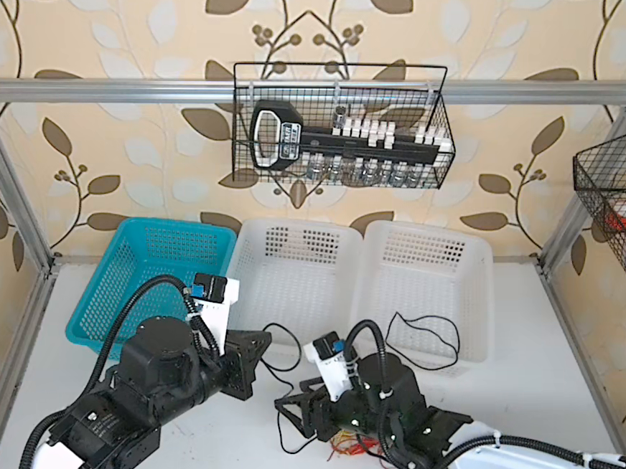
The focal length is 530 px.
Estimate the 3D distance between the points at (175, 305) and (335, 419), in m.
0.524
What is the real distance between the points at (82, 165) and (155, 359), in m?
0.725
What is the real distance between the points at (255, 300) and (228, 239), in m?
0.143
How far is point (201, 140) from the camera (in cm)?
102.0
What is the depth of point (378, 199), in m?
1.136
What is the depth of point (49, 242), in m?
1.243
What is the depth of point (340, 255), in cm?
116.1
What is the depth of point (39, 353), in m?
1.084
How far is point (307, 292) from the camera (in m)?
1.168
